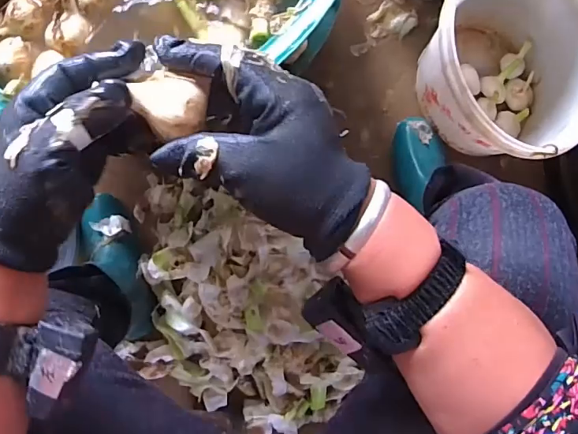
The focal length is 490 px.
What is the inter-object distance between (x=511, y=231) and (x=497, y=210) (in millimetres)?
24

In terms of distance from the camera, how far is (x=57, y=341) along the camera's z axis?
0.25 metres

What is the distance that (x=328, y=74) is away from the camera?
29.85 inches

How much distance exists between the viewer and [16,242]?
0.799ft

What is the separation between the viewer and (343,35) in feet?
2.47

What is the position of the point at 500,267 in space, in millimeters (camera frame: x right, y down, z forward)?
(143, 37, 303)

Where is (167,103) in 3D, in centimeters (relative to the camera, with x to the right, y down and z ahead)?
(-6.7, -6.3, 25.9)

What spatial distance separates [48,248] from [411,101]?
0.65m

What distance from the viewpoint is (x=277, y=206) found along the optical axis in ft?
0.82

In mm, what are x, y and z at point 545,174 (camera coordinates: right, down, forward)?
(464, -51, 778)

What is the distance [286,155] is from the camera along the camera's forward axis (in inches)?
9.63

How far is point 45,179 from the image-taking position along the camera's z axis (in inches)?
9.22

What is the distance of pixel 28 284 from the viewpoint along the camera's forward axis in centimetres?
26.3

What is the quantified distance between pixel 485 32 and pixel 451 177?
0.34 meters

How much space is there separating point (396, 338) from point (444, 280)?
41mm

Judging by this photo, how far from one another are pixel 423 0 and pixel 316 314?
671 millimetres

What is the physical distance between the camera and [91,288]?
0.55 meters

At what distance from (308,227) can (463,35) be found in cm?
66.7

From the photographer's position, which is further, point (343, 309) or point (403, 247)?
point (343, 309)
